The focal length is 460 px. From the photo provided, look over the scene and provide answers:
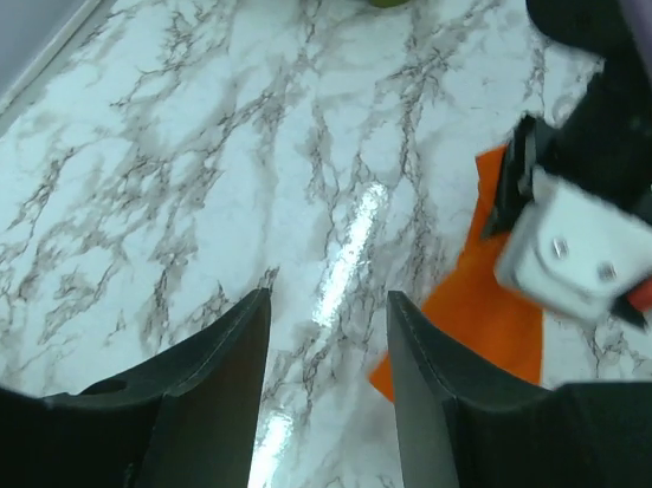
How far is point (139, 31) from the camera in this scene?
55.0 cm

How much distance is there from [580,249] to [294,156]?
1.186 feet

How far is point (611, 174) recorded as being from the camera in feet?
0.708

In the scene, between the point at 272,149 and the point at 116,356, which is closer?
the point at 116,356

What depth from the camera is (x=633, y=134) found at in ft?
0.669

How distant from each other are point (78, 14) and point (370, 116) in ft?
1.207

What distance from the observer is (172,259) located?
0.451 metres

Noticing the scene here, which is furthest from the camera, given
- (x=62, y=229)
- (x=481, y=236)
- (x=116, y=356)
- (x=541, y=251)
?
(x=62, y=229)

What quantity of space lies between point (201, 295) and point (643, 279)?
0.361 m

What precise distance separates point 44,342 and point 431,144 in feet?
1.387

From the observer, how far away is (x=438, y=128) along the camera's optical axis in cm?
50.8

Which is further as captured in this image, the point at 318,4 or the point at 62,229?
the point at 318,4

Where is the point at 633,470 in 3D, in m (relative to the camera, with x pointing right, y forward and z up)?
(0.020, 0.029, -0.015)

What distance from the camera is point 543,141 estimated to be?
0.825ft

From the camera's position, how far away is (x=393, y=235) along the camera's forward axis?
46.3cm

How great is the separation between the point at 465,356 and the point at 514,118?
0.491 meters

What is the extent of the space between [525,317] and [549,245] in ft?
0.399

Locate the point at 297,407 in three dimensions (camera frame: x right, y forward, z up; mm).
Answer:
(-25, 405, -142)

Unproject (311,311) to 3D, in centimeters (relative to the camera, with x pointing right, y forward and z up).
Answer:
(-1.3, 43.5, -6.3)

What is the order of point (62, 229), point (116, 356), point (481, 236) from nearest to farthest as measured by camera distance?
point (481, 236), point (116, 356), point (62, 229)

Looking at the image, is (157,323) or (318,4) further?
(318,4)

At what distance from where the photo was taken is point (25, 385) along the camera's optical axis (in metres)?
0.409

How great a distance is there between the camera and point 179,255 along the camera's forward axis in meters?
0.453
